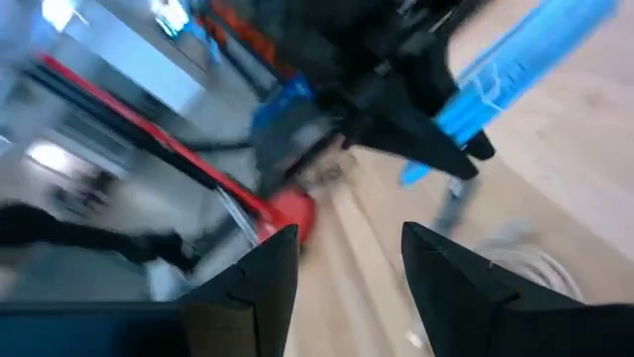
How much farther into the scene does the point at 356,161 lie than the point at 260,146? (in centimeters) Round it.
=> approximately 46 cm
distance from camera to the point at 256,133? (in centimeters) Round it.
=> approximately 15 cm
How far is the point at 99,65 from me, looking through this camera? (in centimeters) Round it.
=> approximately 471 cm
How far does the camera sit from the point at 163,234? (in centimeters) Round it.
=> approximately 81 cm
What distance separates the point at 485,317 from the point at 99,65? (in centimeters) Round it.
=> approximately 595 cm
